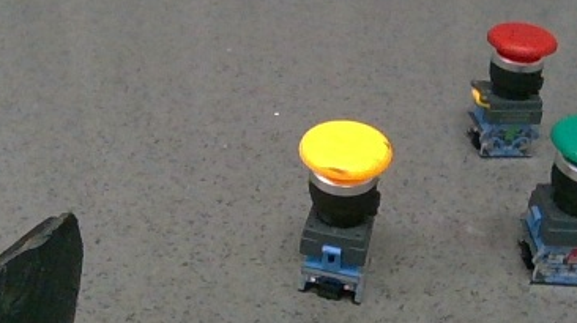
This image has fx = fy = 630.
[request] How wide do my fingers need to spread to hold the yellow cap located at 347,153?
A. 4 cm
B. 2 cm
[reply] A
[request] check: width of the red cap located at 522,43 < 8 cm?
A. No
B. Yes
[reply] B
[request] Depth comparison between the red cap located at 522,43 and the yellow cap located at 347,153: which is farther?
A. the red cap
B. the yellow cap
[reply] A
[request] I need the actual distance from the red cap located at 522,43 to the yellow cap located at 347,153, not the on-screen one.
A. 9 cm
B. 5 cm
C. 3 cm
D. 15 cm
[reply] D
